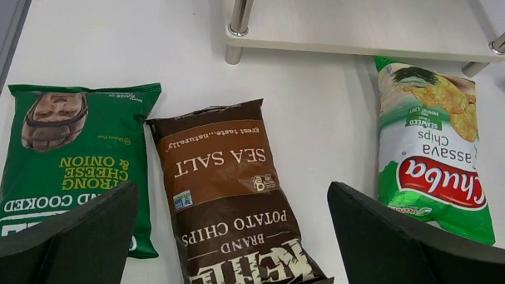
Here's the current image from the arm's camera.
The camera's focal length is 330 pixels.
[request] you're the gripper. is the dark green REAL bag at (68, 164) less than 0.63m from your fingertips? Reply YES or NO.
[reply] YES.
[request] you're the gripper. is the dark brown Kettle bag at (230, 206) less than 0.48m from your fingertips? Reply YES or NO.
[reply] YES.
